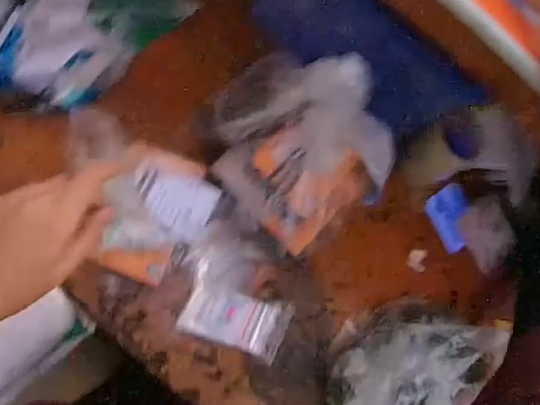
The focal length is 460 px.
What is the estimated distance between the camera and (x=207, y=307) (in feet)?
2.172

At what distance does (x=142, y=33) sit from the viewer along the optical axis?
0.668 metres

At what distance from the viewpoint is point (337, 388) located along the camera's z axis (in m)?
0.660

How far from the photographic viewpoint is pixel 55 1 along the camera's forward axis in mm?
616

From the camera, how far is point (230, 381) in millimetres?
638

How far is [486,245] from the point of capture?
30.11 inches

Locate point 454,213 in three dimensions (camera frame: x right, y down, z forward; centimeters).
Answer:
(33.0, 3.3, 77.7)

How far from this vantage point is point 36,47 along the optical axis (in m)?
0.575

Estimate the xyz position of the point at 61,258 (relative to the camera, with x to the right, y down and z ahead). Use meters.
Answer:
(-0.126, 0.039, 0.265)

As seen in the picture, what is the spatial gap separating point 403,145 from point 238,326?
363mm

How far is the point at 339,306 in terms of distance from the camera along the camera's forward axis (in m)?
0.740

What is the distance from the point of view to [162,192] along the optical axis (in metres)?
0.585

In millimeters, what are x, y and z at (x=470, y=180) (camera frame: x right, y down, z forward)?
(368, -20, 787)
